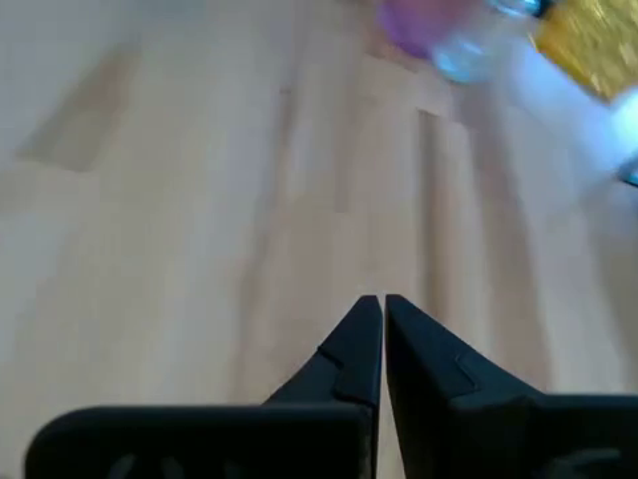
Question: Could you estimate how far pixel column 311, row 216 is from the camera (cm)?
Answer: 25 cm.

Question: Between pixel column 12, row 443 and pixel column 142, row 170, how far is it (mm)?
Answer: 129 mm.

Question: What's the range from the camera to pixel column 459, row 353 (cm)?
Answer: 7 cm.

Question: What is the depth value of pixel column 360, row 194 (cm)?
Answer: 26 cm.

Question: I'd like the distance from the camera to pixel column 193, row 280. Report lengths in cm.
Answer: 21 cm.

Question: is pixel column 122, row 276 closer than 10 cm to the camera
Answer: No.

